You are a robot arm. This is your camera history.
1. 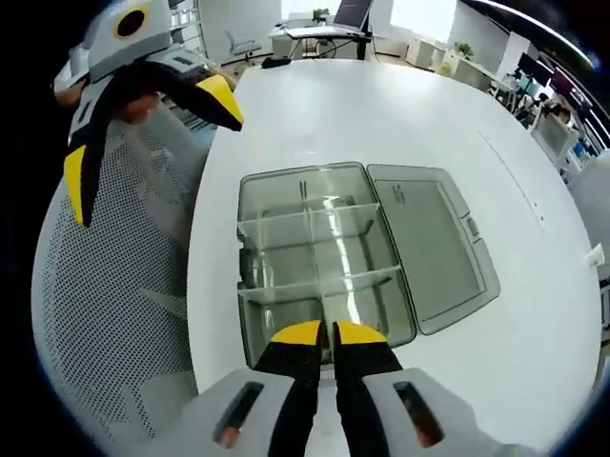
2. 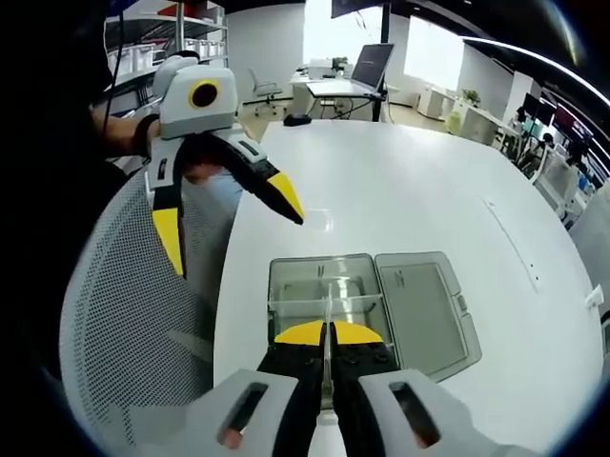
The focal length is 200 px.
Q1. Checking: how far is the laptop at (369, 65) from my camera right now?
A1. 648 mm

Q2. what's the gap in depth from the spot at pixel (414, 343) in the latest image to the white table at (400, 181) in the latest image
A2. 240 mm

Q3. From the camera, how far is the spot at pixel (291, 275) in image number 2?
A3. 239 mm

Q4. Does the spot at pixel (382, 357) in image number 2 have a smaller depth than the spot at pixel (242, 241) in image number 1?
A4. yes

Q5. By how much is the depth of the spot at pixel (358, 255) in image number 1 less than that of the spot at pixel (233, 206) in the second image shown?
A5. 154 mm

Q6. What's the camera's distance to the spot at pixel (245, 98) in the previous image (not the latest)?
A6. 351 mm

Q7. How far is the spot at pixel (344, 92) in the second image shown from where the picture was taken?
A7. 637 mm

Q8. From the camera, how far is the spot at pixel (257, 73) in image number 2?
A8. 3194 mm

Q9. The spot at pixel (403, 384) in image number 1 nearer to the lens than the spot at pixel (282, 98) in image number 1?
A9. yes

